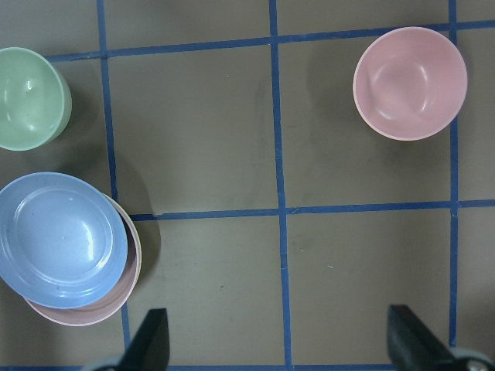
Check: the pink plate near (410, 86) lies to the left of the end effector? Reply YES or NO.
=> NO
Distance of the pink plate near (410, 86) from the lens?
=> around 478 millimetres
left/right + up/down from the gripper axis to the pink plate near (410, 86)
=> 203 millimetres right; 160 millimetres up
